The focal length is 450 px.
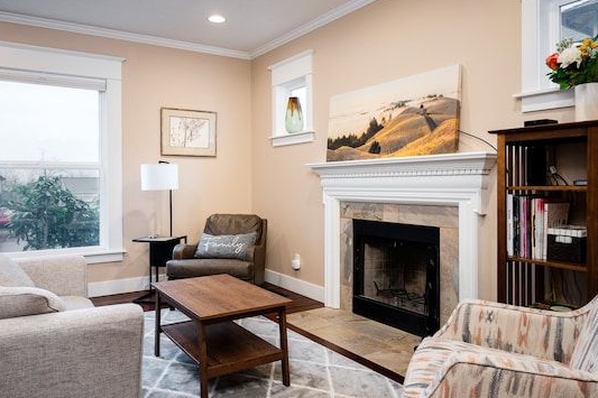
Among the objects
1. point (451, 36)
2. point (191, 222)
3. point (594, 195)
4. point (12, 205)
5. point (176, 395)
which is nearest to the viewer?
point (594, 195)

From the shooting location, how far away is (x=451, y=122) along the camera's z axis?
3032mm

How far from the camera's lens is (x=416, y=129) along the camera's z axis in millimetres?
3261

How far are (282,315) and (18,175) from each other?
10.4ft

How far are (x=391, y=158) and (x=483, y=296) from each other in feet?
3.73

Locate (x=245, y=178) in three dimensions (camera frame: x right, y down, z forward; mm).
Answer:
(-653, -246, 5374)

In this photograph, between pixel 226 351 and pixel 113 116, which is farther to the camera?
pixel 113 116

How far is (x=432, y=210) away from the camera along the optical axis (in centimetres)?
325

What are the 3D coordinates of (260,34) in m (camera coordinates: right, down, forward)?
(-0.40, -1.72, 4.59)

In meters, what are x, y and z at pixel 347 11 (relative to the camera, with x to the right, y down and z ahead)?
(0.42, -1.65, 3.90)

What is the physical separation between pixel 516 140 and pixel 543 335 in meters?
1.00

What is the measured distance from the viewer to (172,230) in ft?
15.8

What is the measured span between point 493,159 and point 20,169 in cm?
407

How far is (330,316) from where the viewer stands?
380 cm

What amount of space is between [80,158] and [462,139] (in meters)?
3.58

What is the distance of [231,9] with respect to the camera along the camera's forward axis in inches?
154

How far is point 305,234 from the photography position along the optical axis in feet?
14.8

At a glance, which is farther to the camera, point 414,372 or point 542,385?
point 414,372

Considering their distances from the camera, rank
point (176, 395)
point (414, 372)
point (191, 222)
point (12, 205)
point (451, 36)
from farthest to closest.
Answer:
point (191, 222) > point (12, 205) > point (451, 36) > point (176, 395) > point (414, 372)

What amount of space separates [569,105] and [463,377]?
177 centimetres

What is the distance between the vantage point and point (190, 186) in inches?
196

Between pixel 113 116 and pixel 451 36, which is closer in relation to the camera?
pixel 451 36

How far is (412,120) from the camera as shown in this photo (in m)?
3.30
